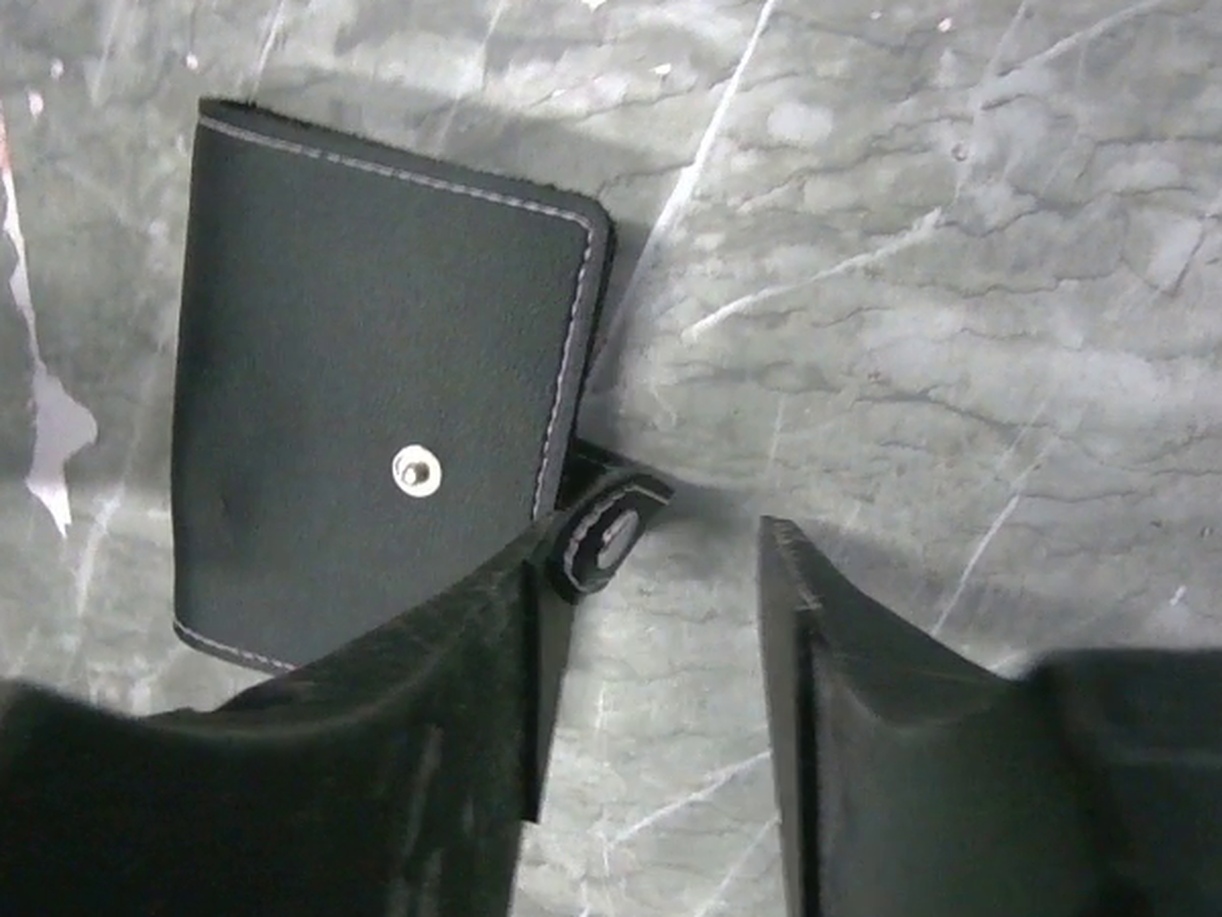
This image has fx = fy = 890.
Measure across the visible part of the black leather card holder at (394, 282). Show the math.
Actual size ≈ 7.4 cm
Edge pixels: (178, 371), (567, 452)
Size in pixels = √((567 - 178)² + (452 - 371)²) = 397 px
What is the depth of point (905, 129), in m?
0.14
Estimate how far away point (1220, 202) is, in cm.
13.3
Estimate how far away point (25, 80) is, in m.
0.17
